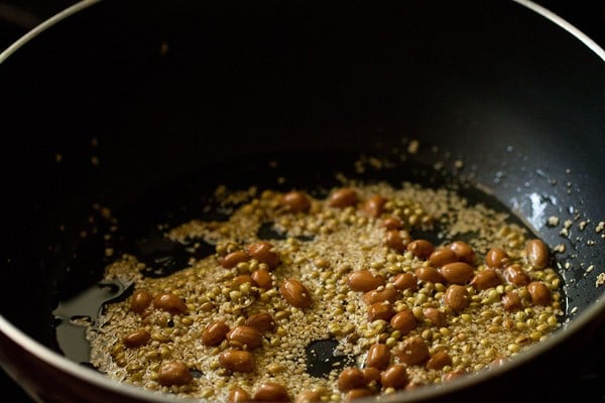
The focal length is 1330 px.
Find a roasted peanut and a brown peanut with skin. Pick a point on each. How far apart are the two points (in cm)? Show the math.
Roasted peanut: pixel (364, 280), depth: about 46.3 cm
Brown peanut with skin: pixel (457, 272), depth: about 46.6 cm
Offset across the image: about 3.3 cm
Depth offset = 46.6 - 46.3 = 0.3 cm
Straight-line distance = sqrt(offset across the image^2 + depth offset^2) = sqrt(3.3^2 + 0.3^2) = 3.3 cm
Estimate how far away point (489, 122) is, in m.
0.515
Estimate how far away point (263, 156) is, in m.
0.526
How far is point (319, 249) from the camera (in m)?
0.485
